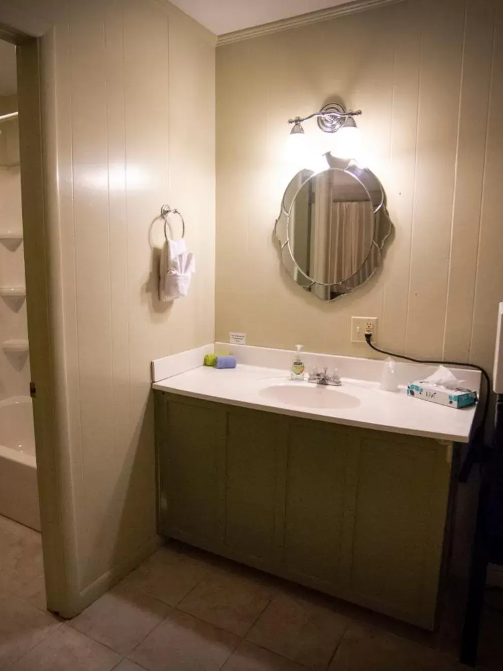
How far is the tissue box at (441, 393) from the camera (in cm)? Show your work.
Edge pixels: (407, 389), (476, 401)
True size: about 26.5 cm
Apparent size = sqrt((476 - 407)^2 + (401 - 389)^2) = 70 px
Focal length: about 490 px
Distance = focal length * true size / apparent size = 490 * 26.5 / 70 = 185.5 cm
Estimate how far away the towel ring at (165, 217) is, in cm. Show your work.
Edge pixels: (162, 205), (169, 238)
True size: about 14.8 cm
Apparent size = sqrt((169 - 162)^2 + (238 - 205)^2) = 34 px
Distance = focal length * true size / apparent size = 490 * 14.8 / 34 = 213.3 cm
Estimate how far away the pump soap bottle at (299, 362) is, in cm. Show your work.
Edge pixels: (298, 344), (298, 380)
True size: about 16.6 cm
Apparent size = 380 - 344 = 36 px
Distance = focal length * true size / apparent size = 490 * 16.6 / 36 = 225.9 cm
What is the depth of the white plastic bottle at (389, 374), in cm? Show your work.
Edge pixels: (391, 357), (388, 391)
True size: about 14.3 cm
Apparent size = sqrt((391 - 388)^2 + (391 - 357)^2) = 34 px
Distance = focal length * true size / apparent size = 490 * 14.3 / 34 = 206.1 cm
